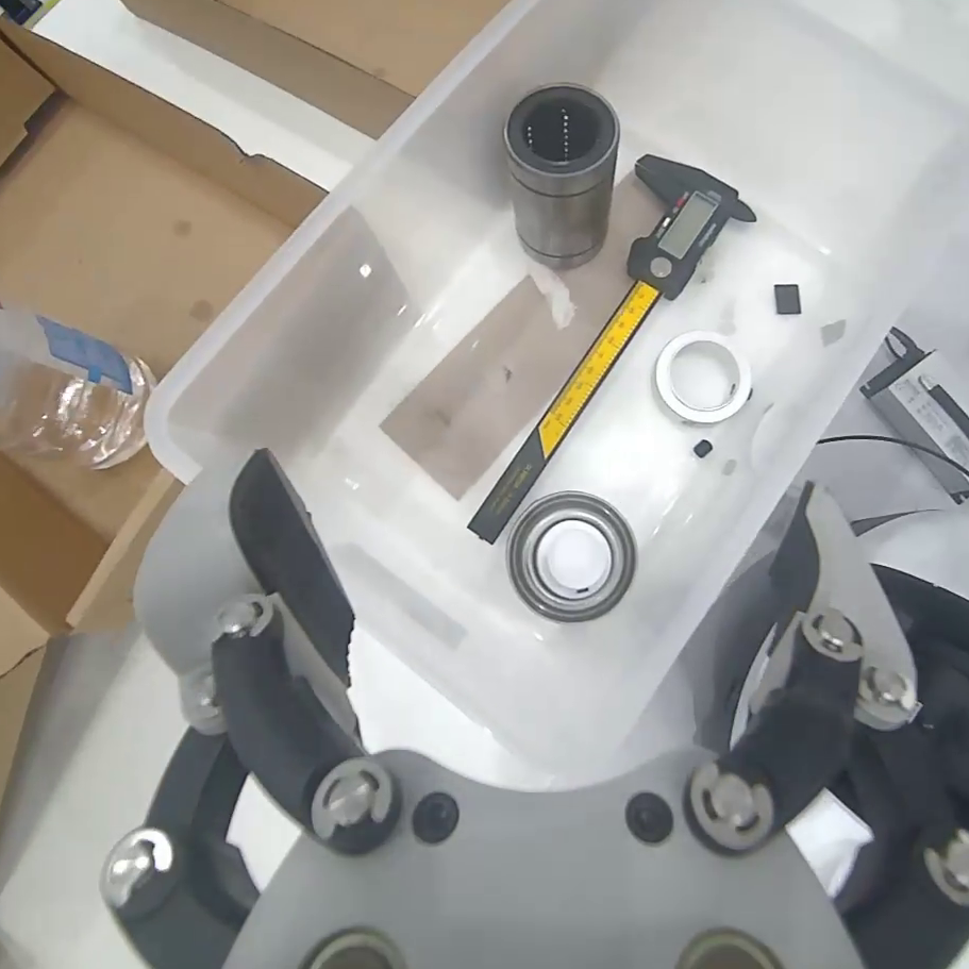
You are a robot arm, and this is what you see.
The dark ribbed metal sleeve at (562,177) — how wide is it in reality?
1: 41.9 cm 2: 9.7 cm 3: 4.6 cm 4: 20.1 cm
3

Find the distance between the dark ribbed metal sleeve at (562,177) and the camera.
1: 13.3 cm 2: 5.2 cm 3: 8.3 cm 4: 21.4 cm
4

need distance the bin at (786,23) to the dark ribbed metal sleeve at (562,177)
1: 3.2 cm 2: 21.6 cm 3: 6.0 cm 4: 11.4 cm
4

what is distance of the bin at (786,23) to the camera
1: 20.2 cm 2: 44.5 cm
1

